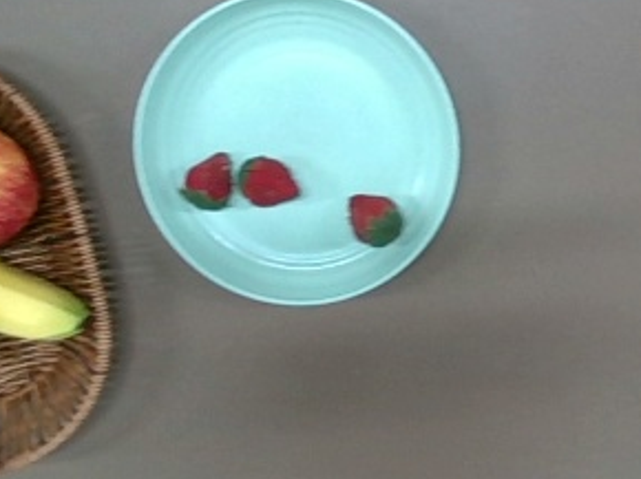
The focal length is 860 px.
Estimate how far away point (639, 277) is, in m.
0.577
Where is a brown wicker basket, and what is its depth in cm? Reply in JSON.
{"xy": [20, 398], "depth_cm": 55.8}
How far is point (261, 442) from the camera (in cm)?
58.8
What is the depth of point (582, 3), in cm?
54.4
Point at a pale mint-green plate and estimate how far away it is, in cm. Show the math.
Position in the image: (306, 78)
Endpoints: (133, 145), (458, 145)
Size in the image = 458 - 133 = 325 px
Actual size ≈ 20.0 cm
Distance = focal length × actual size / size in the image = 860 × 20.0 / 325 = 52.9 cm
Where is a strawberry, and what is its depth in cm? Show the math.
Position in the image: (266, 184)
Endpoints: (239, 182), (295, 182)
Size in the image = 295 - 239 = 56 px
Actual size ≈ 3.4 cm
Distance = focal length × actual size / size in the image = 860 × 3.4 / 56 = 52.2 cm
